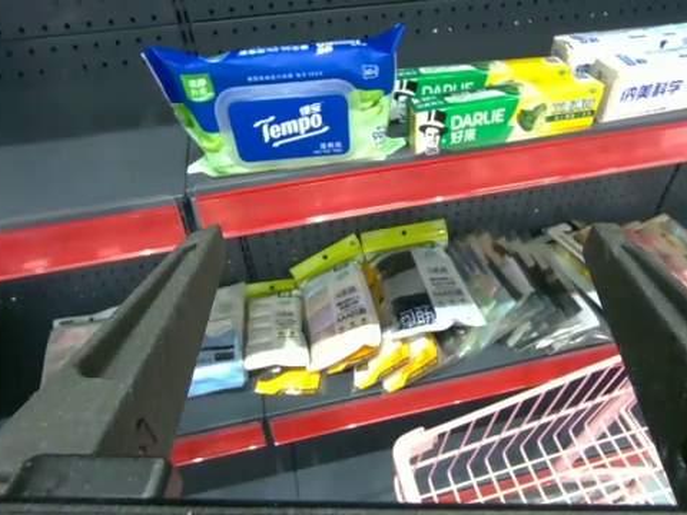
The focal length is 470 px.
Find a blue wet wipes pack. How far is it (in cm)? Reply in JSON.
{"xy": [291, 106], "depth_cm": 38.1}
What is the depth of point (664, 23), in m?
0.75
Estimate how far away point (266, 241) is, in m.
0.82
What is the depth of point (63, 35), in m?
0.55
